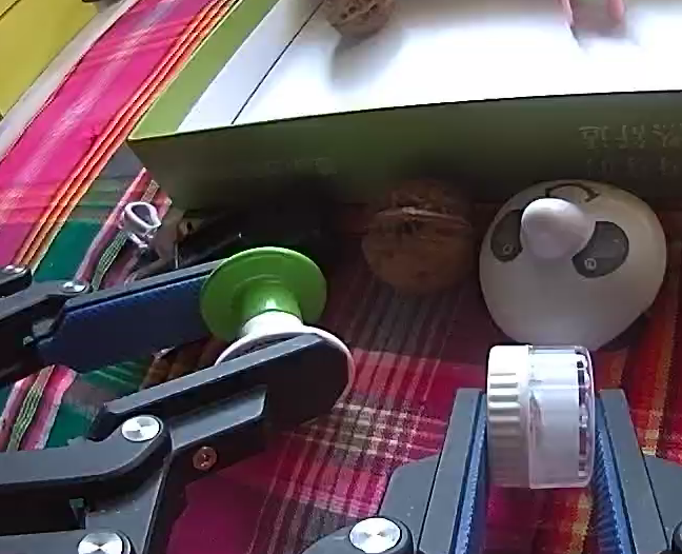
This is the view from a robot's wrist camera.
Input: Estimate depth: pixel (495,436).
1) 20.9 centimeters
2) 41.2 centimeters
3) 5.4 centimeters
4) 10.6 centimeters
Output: 4
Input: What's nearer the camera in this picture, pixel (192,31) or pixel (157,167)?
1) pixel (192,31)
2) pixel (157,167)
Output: 2
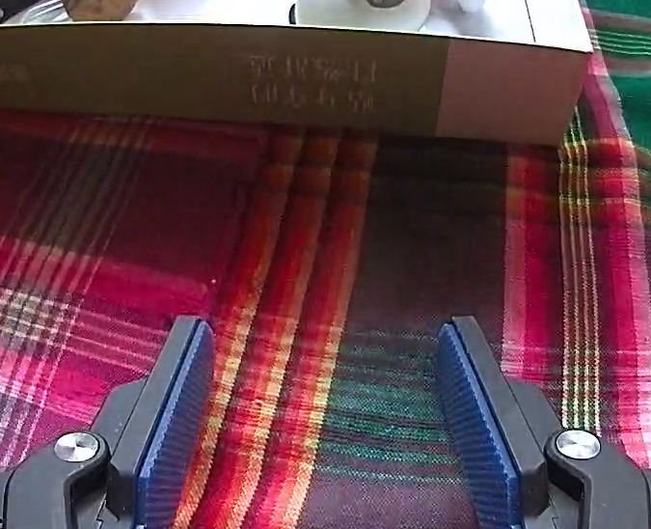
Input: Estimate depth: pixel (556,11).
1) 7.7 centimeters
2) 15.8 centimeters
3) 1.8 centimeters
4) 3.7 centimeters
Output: 2
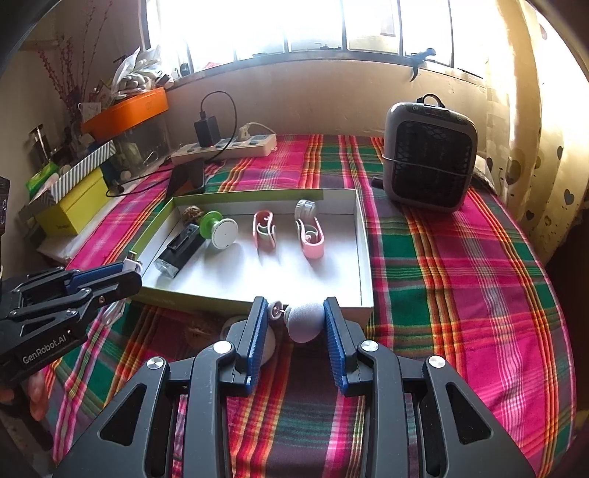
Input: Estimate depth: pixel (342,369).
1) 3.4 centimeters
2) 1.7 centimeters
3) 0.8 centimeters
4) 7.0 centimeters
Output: 4
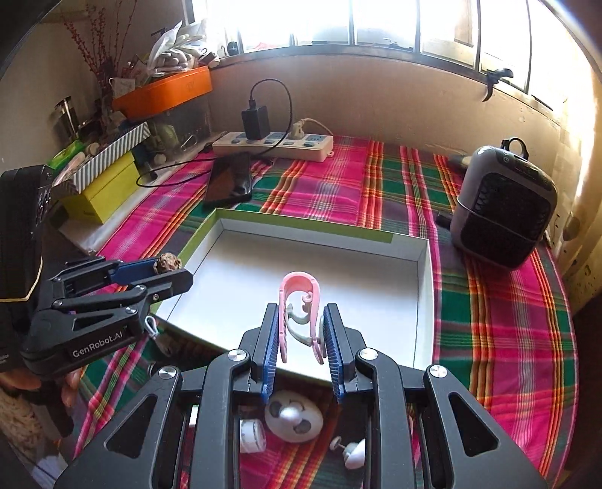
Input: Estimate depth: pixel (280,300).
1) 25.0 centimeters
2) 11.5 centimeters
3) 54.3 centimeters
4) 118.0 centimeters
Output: 2
